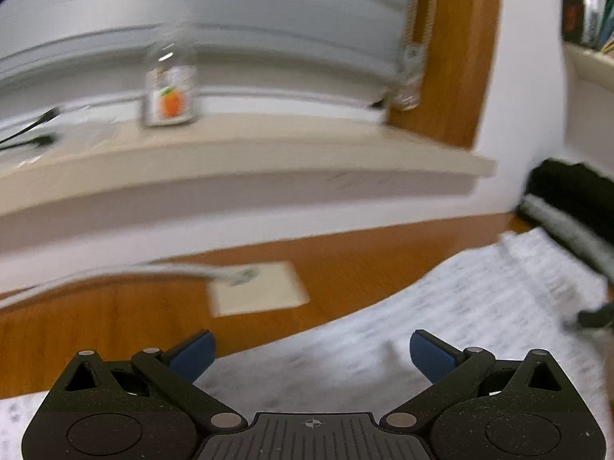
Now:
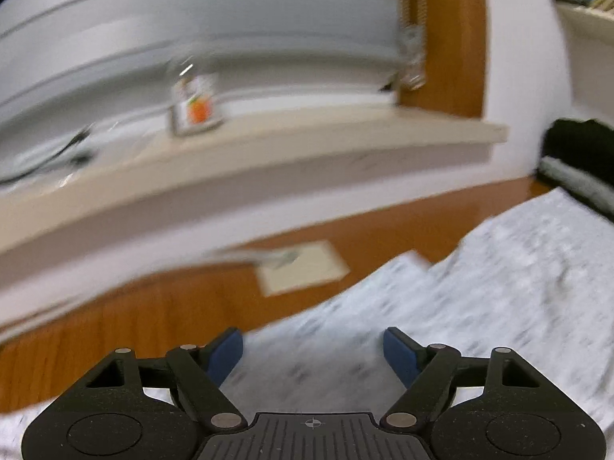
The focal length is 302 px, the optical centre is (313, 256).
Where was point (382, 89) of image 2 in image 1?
[371, 106]
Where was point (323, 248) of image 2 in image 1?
[284, 269]
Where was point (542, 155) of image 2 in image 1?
[525, 193]
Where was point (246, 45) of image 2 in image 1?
[235, 39]
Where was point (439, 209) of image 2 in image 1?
[414, 239]
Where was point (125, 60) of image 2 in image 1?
[107, 39]
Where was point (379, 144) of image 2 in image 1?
[359, 164]
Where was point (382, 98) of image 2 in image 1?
[370, 115]
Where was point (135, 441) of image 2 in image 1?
on the gripper
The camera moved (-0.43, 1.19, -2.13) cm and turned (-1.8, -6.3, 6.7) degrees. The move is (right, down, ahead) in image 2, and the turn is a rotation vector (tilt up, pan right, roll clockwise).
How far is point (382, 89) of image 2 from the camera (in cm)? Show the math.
Same point in image 1: (371, 106)
Lens distortion: too large to triangulate
Depth ≈ 37.9 cm
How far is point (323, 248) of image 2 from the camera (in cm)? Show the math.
Same point in image 1: (284, 269)
Lens distortion: small
With the camera's turn undone = (284, 269) rotated by (1.8, 6.3, -6.7) degrees = (318, 261)
Shift in y = 261 - 248 = 13 px
Pixels from centre = 261 - 256 = 5 px
Depth = (focal length · move down - pixels from centre · move ahead) / shift = (302 · 1.19 - 5 · (-2.13)) / 13 = (359.38 - (-10.65)) / 13 = 370.03 / 13 = 28.5 cm
